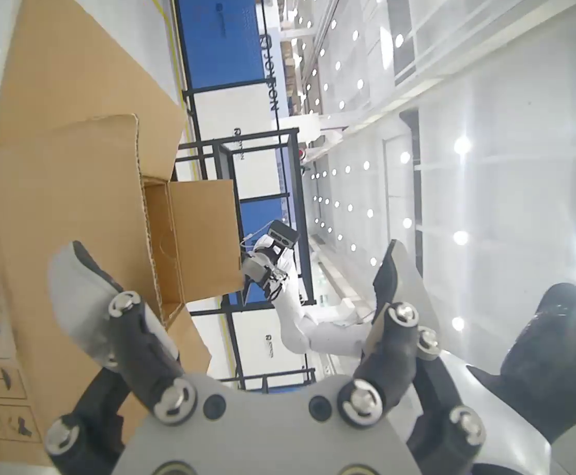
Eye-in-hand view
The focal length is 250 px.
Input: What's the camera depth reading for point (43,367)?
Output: Roughly 0.5 feet.
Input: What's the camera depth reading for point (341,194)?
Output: Roughly 20.5 feet.
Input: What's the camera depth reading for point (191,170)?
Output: Roughly 9.2 feet.
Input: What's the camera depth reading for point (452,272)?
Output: Roughly 14.5 feet.
